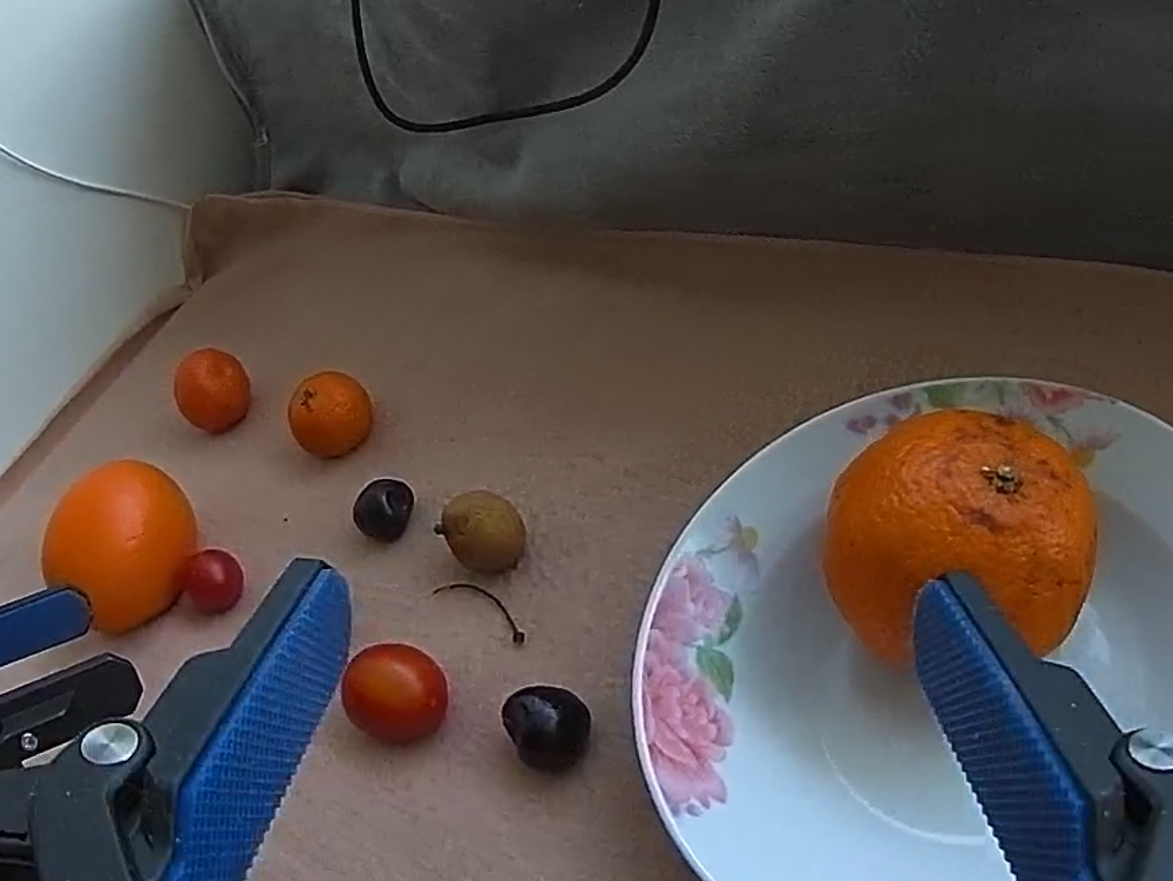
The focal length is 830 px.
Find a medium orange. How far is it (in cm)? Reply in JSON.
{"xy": [331, 412], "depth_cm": 33.2}
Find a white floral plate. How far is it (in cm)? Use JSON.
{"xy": [802, 772], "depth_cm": 19.2}
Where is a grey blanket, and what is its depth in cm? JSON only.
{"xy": [1161, 29], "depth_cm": 20.3}
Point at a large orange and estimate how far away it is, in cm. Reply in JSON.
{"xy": [959, 491], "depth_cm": 18.2}
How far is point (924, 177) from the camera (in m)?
0.28
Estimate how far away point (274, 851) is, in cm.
20.9
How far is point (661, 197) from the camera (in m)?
0.34
